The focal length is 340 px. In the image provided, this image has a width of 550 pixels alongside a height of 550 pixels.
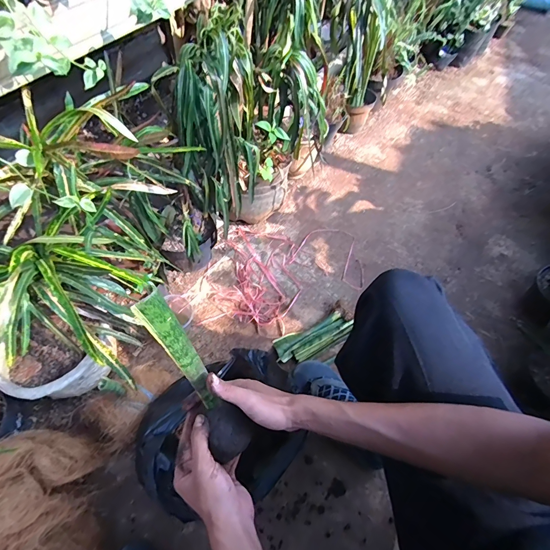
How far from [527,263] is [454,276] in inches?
9.20

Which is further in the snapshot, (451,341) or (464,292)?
(464,292)

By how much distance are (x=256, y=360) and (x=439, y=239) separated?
77.7cm

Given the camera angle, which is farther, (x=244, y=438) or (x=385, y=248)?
(x=385, y=248)

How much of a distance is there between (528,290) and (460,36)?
1.26 metres

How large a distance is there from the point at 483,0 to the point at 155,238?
68.35 inches

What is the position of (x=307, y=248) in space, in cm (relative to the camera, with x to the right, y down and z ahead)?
(9.9, -8.0, 101.7)

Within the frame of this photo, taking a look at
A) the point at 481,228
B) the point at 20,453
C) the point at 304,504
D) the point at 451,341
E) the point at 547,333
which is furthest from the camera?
the point at 481,228

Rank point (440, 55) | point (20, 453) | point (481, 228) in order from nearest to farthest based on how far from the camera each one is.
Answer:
1. point (20, 453)
2. point (481, 228)
3. point (440, 55)

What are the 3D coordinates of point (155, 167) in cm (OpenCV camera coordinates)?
(-23.0, -20.6, 64.9)

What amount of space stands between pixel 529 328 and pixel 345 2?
0.87 metres

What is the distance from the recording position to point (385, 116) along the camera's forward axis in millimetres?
1401

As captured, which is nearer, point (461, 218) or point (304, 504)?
point (304, 504)

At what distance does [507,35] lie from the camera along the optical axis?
189.0cm

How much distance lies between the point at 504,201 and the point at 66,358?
1.37 m

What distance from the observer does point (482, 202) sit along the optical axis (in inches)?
45.20

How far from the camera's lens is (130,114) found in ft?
4.05

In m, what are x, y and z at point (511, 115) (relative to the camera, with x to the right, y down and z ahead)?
(0.994, -0.671, 1.417)

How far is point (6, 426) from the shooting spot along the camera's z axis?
24.17 inches

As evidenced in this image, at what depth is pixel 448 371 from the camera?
38.8 centimetres

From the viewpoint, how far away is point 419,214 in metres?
1.12

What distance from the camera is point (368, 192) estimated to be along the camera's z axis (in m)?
1.16

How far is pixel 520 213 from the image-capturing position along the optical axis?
113.7cm
